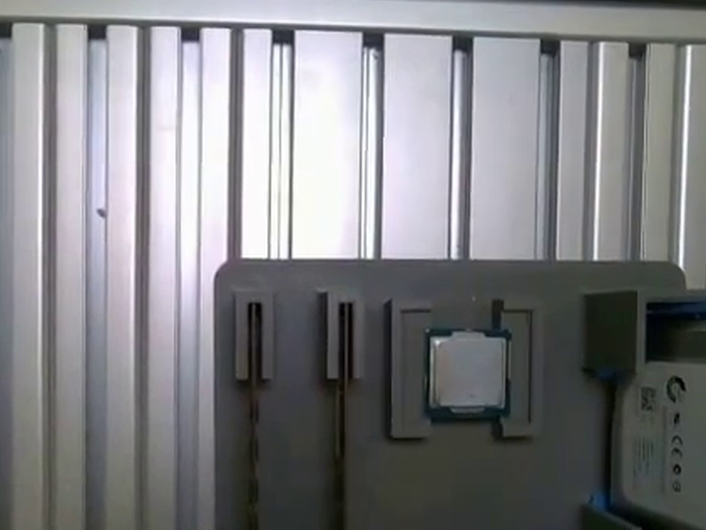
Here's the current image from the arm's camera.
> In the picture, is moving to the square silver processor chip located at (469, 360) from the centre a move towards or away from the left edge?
Away from.
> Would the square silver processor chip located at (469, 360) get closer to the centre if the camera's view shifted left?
No.
